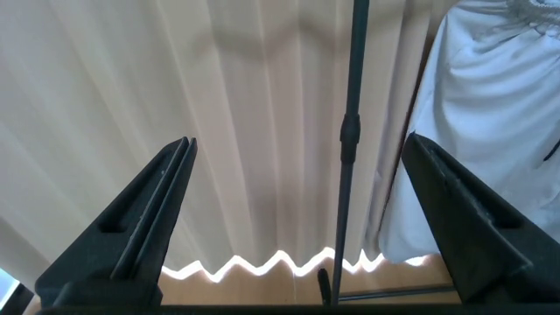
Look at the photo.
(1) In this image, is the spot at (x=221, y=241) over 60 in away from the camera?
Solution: nope
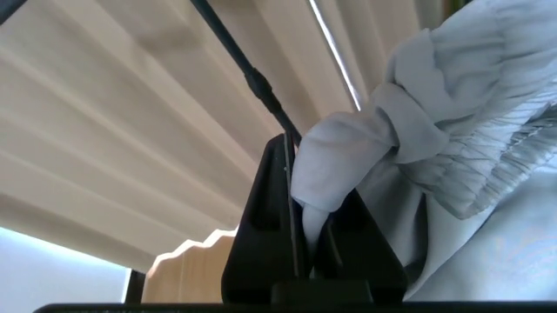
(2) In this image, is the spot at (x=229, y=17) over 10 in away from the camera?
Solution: yep
